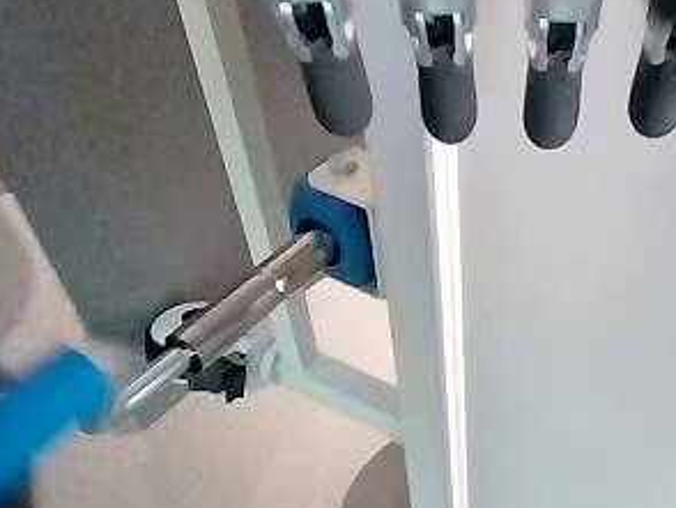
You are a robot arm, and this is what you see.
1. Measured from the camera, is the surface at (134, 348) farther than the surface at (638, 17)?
yes
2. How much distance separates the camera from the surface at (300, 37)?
about 13.7 centimeters
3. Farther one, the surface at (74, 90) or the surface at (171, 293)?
the surface at (171, 293)
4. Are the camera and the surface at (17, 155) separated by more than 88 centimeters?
no
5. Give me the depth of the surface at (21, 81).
about 68.5 centimeters
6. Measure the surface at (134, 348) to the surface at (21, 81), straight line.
about 26.6 centimeters
